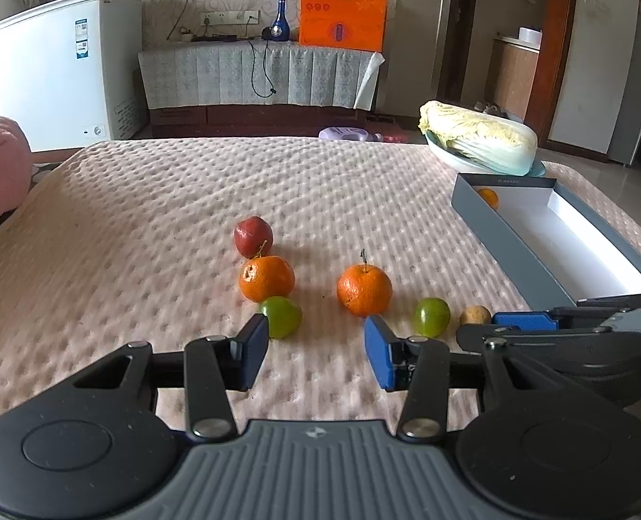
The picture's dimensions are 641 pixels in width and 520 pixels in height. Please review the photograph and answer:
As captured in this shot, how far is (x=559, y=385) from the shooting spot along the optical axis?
0.07 m

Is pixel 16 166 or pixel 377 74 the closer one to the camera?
pixel 16 166

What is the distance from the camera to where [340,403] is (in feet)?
0.66

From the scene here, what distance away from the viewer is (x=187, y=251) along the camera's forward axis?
0.978 ft

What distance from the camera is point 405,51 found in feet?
5.98

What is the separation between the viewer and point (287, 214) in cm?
35.8

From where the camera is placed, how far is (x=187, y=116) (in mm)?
1658

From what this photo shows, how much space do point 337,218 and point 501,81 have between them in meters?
3.45

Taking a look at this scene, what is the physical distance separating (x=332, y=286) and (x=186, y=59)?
5.526ft

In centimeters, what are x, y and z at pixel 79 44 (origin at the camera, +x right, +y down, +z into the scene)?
(-111.6, -97.6, 112.2)

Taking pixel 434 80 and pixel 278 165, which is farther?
pixel 434 80

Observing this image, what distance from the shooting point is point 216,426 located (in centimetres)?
6.2

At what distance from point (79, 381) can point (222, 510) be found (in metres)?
0.05

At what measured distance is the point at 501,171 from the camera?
0.47 m

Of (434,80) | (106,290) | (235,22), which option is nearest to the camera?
(106,290)

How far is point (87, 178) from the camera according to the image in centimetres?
39.4

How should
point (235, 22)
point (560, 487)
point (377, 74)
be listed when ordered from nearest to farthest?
point (560, 487)
point (377, 74)
point (235, 22)

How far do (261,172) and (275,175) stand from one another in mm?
22

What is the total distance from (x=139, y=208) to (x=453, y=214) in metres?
0.35

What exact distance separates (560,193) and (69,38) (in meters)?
1.89

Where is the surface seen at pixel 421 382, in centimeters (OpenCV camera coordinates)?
(2.4, 3.0, 7.9)

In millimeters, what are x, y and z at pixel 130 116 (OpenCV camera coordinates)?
(-1028, -760, 1606)

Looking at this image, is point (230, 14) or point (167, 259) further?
point (230, 14)
